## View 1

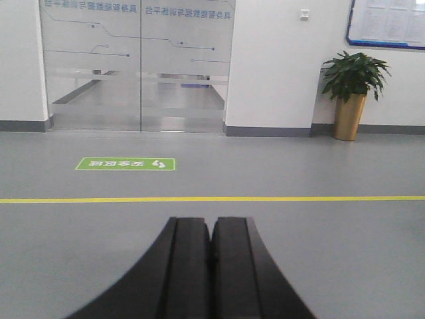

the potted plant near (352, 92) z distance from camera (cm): 344
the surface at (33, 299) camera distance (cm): 128
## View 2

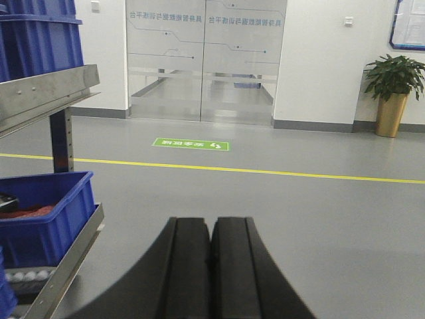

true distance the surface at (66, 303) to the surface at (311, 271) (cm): 108
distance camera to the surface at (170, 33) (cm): 388
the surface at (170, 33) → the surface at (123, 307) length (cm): 405
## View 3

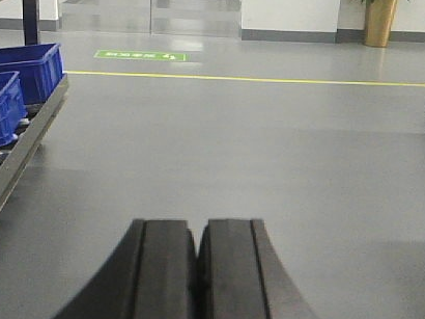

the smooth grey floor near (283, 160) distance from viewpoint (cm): 245
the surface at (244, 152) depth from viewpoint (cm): 251
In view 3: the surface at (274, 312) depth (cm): 9
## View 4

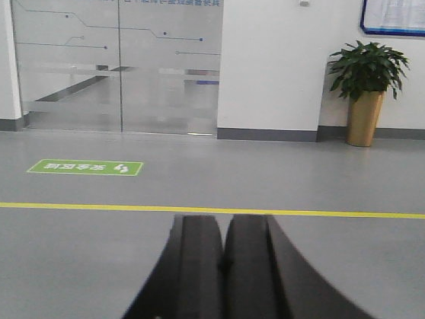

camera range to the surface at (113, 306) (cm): 145
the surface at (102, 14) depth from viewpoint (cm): 325
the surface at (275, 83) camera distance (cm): 339
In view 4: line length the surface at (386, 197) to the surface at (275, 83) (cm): 146
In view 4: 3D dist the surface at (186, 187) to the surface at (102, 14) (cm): 183
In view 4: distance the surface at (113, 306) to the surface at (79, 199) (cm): 97
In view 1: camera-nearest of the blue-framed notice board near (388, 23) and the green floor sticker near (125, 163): green floor sticker
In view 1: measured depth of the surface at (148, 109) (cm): 343
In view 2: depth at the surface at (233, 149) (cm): 319
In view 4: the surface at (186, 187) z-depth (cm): 247
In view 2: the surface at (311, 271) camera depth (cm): 155
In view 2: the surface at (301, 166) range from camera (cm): 285
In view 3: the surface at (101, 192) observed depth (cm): 206
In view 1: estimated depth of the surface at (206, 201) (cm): 213
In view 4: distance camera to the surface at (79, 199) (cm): 227
